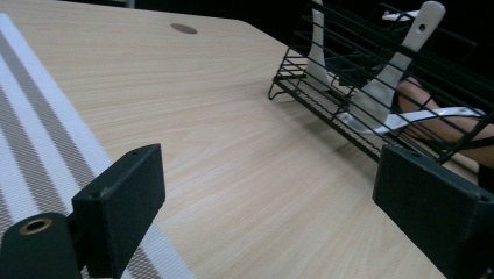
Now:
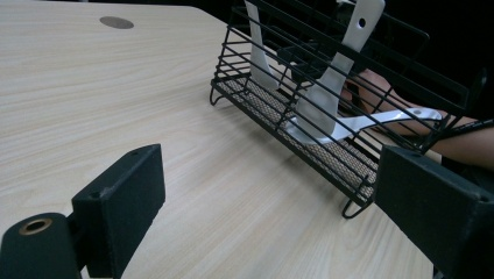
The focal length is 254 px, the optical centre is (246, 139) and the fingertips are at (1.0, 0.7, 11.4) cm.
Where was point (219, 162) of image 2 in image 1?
[282, 143]
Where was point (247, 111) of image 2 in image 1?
[306, 103]
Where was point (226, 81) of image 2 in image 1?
[284, 80]
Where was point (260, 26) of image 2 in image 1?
[324, 31]
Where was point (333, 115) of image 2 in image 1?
[389, 106]
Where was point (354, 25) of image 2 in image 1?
[414, 30]
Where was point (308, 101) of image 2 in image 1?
[365, 94]
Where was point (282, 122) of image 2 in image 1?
[338, 114]
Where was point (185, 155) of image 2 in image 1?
[255, 134]
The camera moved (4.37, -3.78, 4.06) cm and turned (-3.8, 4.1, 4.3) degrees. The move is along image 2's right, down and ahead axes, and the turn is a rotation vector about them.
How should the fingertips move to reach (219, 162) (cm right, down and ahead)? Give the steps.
Match in image 1: (282, 143)
Lens distortion: small
Corrected for the turn = (282, 143) rotated by (3.8, -4.1, -4.3) degrees = (263, 124)
Parallax in x = 263 - 219 = 44 px
Pixels from centre = 263 - 246 = 17 px
Depth = (focal length × move right - pixels from centre × move ahead) / parallax = (254 × 4.37 - 17 × 4.06) / 44 = (1109.98 - 69.02) / 44 = 1040.96 / 44 = 23.7 cm
Right of the camera = (x - centre x) × depth / focal length = (219 - 246) × 23.7 / 254 = -2.5 cm
Down from the camera = (y - centre y) × depth / focal length = (162 - 139) × 23.7 / 254 = 2.1 cm
Offset = (right, down, depth) - fingertips = (-2.5, 2.1, 23.7) - (1.0, 0.7, 11.4) = (-3.5, 1.4, 12.3) cm
Between the fingers? no
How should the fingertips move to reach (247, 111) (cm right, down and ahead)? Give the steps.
Match in image 1: (306, 103)
Lens distortion: small
Corrected for the turn = (306, 103) rotated by (3.8, -4.1, -4.3) degrees = (284, 83)
Parallax in x = 284 - 247 = 37 px
Pixels from centre = 284 - 246 = 38 px
Depth = (focal length × move right - pixels from centre × move ahead) / parallax = (254 × 4.37 - 38 × 4.06) / 37 = (1109.98 - 154.28) / 37 = 955.7 / 37 = 25.8 cm
Right of the camera = (x - centre x) × depth / focal length = (247 - 246) × 25.8 / 254 = 0.1 cm
Down from the camera = (y - centre y) × depth / focal length = (111 - 139) × 25.8 / 254 = -2.8 cm
Offset = (right, down, depth) - fingertips = (0.1, -2.8, 25.8) - (1.0, 0.7, 11.4) = (-0.9, -3.5, 14.4) cm
Between the fingers? no
